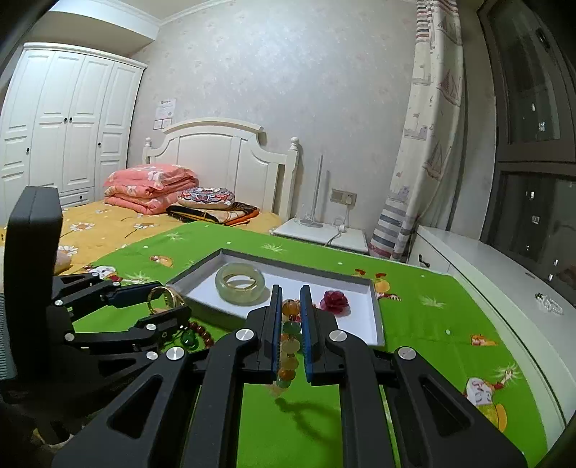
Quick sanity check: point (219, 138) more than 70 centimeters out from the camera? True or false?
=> True.
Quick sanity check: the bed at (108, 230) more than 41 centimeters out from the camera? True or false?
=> True.
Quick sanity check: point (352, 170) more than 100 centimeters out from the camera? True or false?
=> True.
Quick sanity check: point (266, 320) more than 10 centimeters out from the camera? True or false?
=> False.
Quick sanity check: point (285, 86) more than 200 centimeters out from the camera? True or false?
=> False.
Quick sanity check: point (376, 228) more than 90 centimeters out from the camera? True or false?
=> True.
